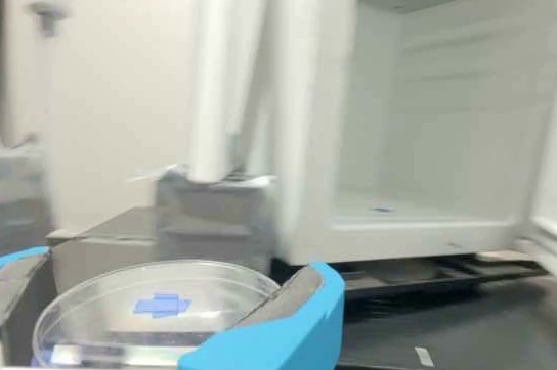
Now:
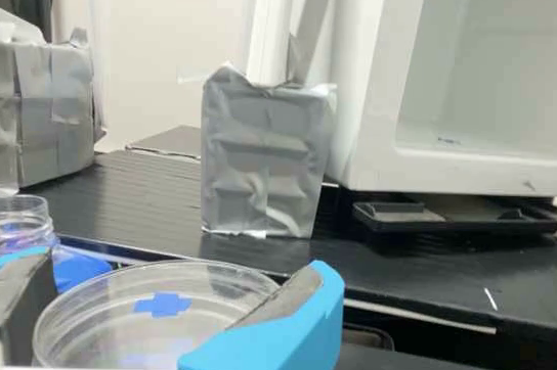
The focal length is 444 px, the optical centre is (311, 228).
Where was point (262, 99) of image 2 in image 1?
[207, 193]
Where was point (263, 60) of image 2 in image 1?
[205, 161]
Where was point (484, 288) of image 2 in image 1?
[420, 347]
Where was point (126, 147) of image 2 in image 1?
[80, 236]
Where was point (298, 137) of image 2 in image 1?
[242, 223]
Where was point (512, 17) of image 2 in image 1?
[425, 99]
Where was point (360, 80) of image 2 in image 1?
[294, 170]
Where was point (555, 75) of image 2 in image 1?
[466, 146]
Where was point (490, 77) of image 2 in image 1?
[414, 149]
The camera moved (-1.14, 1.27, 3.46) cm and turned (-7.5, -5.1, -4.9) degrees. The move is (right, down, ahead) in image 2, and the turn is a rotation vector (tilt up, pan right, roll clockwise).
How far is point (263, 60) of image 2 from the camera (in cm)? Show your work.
In image 1: (205, 161)
Lens distortion: small
Without the rotation = (205, 161) rotated by (7.5, 5.1, 4.9) degrees = (252, 94)
Disparity in y = 94 - 60 = 34 px
Pixels from centre = 94 - 228 = -134 px
Depth = (focal length * move down - pixels from centre * move ahead) / disparity = (444 * 1.27 - (-134) * 3.46) / 34 = (563.88 - (-463.64)) / 34 = 1027.52 / 34 = 30.2 cm
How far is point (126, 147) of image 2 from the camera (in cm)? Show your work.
In image 1: (80, 236)
Lens distortion: small
Without the rotation = (80, 236) rotated by (7.5, 5.1, 4.9) degrees = (129, 161)
Disparity in y = 161 - 147 = 14 px
Pixels from centre = 161 - 228 = -67 px
Depth = (focal length * move down - pixels from centre * move ahead) / disparity = (444 * 1.27 - (-67) * 3.46) / 14 = (563.88 - (-231.82)) / 14 = 795.7 / 14 = 56.8 cm
